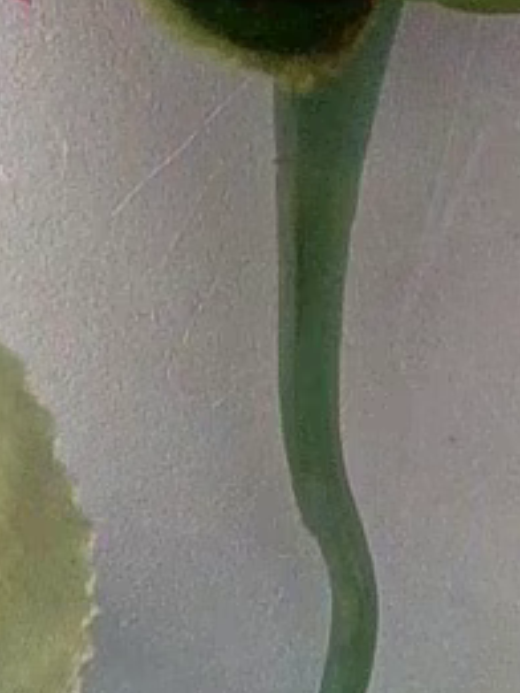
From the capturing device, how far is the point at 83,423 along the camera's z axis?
0.345 ft

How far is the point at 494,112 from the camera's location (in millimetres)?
104

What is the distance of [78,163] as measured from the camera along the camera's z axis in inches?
3.94

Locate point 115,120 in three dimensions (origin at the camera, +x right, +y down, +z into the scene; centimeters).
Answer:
(-1.4, -2.2, 10.0)

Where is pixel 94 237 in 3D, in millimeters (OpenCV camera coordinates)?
(-16, -11, 102)

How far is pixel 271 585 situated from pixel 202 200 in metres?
0.041

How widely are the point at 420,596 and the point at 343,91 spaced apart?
54mm

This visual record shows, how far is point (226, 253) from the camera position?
4.08 inches

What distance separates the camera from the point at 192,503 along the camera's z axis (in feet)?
0.354

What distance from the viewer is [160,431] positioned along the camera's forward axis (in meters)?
0.106

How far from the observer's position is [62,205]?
0.101m

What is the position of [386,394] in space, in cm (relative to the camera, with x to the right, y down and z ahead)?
(1.3, 0.5, 10.8)

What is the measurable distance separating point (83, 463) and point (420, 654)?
1.65 inches

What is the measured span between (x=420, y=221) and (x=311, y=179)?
0.040 feet

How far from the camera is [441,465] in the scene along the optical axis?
0.363ft

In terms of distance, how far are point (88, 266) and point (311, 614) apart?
0.142 feet

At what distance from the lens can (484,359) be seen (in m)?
0.109
